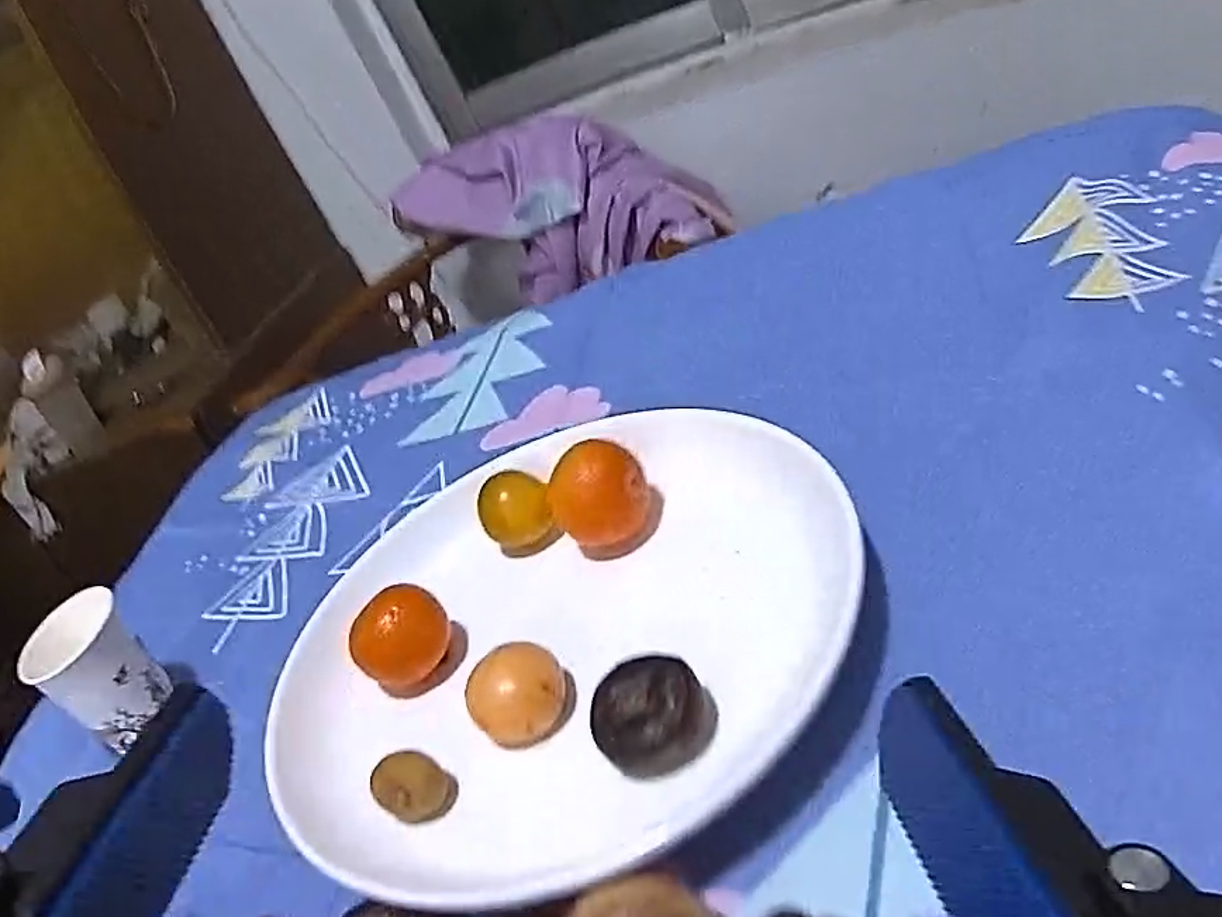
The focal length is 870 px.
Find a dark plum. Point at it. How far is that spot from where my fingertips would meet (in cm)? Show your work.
Where the fingertips would meet: at (565, 691), depth ≈ 12.9 cm
Dark plum: at (653, 712), depth ≈ 27.9 cm
Ahead = object depth - fingertip depth = 27.9 - 12.9 = 15.0 cm
Right of the fingertips ≈ 3.1 cm
Down from the fingertips ≈ 5.0 cm
Total distance = √(ahead² + right² + down²) = √(15.0² + 3.1² + 5.0²) = 16.1 cm
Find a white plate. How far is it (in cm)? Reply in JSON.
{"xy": [780, 564], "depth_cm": 33.5}
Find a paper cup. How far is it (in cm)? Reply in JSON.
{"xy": [93, 669], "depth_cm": 40.0}
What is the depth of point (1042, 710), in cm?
24.0
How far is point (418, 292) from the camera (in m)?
1.30
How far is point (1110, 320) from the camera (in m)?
0.36
